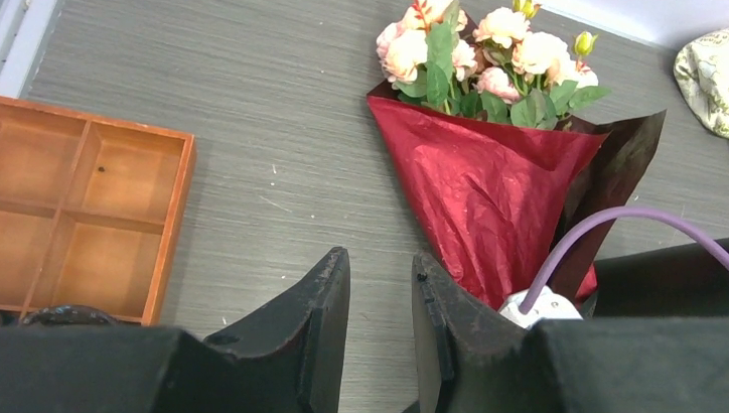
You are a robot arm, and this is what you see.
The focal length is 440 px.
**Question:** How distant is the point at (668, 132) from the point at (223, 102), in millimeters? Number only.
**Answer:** 692

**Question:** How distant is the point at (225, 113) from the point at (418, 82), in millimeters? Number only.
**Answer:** 219

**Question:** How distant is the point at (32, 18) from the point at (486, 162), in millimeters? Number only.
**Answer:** 504

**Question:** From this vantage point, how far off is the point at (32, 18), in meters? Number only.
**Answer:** 0.463

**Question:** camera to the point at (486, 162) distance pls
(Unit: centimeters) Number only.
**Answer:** 48.3

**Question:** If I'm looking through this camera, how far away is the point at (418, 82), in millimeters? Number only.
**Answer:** 492

